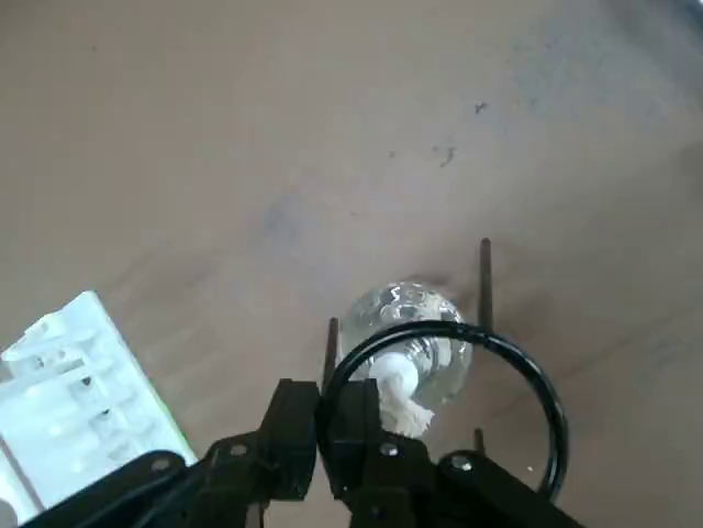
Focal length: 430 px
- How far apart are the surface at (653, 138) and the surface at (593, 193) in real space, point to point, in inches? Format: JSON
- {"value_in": 1.8}
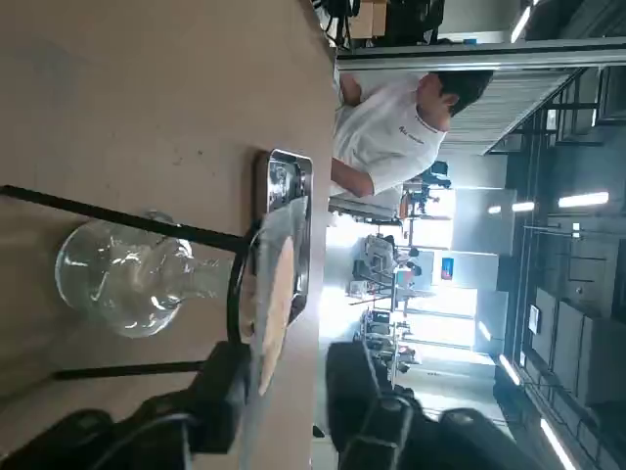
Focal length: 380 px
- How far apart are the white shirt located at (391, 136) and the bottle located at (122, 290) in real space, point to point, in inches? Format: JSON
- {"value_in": 53.6}
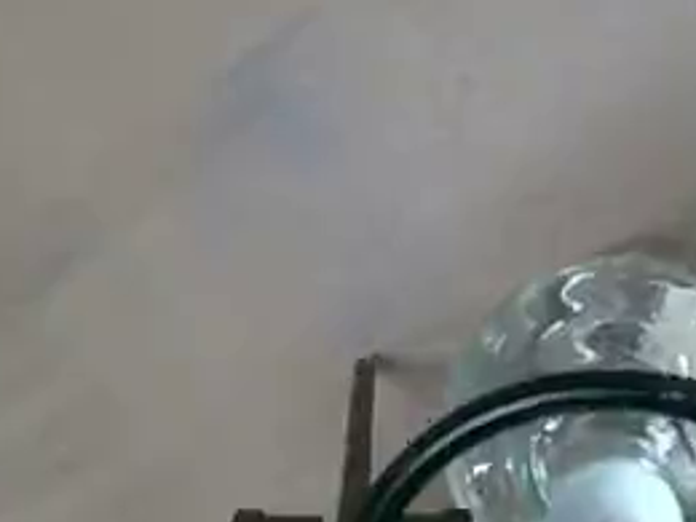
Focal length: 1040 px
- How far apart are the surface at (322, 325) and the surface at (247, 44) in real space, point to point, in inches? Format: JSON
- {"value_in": 3.0}
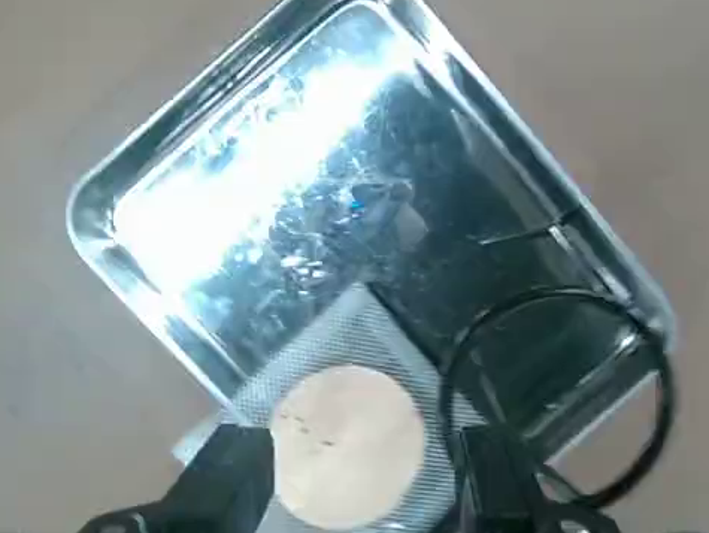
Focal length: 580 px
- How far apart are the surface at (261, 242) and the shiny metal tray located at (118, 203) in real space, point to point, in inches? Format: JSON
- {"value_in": 2.9}
